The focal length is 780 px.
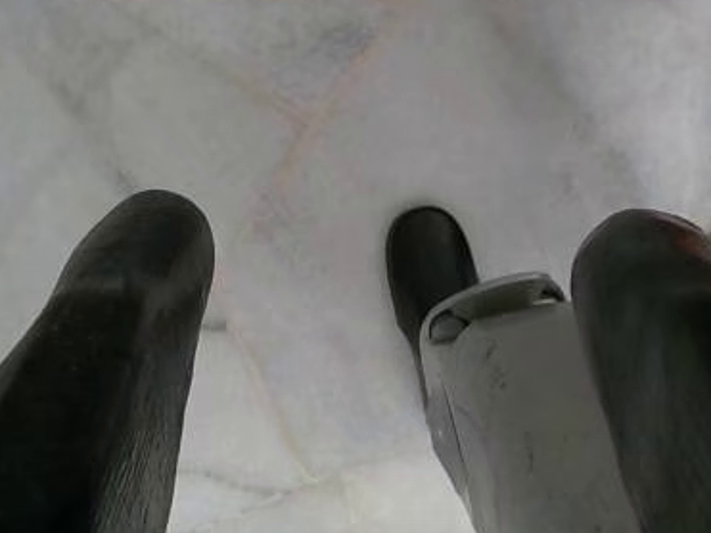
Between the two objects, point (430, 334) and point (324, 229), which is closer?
point (430, 334)

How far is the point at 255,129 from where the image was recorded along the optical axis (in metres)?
0.629

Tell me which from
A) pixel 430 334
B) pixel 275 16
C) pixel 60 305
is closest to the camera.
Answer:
pixel 60 305

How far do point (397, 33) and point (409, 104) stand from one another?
0.058 meters

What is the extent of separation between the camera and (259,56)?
62.2 centimetres

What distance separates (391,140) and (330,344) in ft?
0.571

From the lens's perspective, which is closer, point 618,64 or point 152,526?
point 152,526

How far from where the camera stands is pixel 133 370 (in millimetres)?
67

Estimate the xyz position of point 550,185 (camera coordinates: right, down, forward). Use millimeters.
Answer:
(161, -67, 645)

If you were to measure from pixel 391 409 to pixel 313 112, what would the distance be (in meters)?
0.253

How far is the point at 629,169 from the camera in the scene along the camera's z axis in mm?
648

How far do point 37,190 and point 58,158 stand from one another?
0.104ft

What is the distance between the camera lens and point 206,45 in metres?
0.619

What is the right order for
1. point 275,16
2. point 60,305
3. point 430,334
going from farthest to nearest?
point 275,16
point 430,334
point 60,305

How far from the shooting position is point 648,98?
0.642 m

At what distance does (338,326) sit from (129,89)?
0.257 metres

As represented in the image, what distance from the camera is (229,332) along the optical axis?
0.645m

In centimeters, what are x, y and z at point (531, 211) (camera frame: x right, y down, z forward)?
(14.5, -4.5, 64.7)

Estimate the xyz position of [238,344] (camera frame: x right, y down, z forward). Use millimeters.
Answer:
(-96, 64, 646)

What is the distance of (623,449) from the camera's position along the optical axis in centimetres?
9.4

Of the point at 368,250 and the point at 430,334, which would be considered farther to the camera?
the point at 368,250

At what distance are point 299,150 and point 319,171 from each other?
23mm

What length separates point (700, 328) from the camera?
7.5 centimetres
